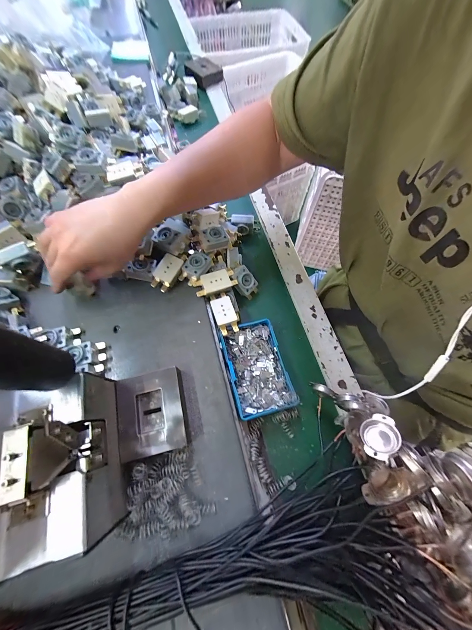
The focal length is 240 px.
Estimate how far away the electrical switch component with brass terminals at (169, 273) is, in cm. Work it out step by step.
Opposite edges: (180, 258), (161, 292)
True size ≈ 5.3 cm
Apparent size = √((180 - 161)² + (292 - 258)²) = 39 px
Depth = focal length × true size / apparent size = 240 × 5.3 / 39 = 32.6 cm
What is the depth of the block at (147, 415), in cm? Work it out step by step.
Opposite edges: (144, 374), (154, 455)
True size ≈ 8.8 cm
Apparent size = √((154 - 144)² + (455 - 374)²) = 82 px
Depth = focal length × true size / apparent size = 240 × 8.8 / 82 = 25.8 cm
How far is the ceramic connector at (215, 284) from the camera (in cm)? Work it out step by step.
Opposite edges: (196, 293), (237, 280)
True size ≈ 5.9 cm
Apparent size = √((237 - 196)² + (293 - 280)²) = 43 px
Depth = focal length × true size / apparent size = 240 × 5.9 / 43 = 32.9 cm
